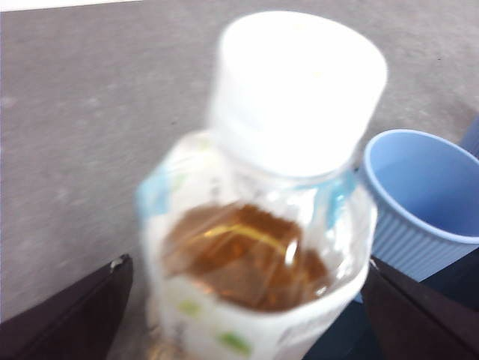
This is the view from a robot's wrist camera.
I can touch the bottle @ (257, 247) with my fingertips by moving 0.2 cm right, 2.9 cm up and 3.6 cm back.
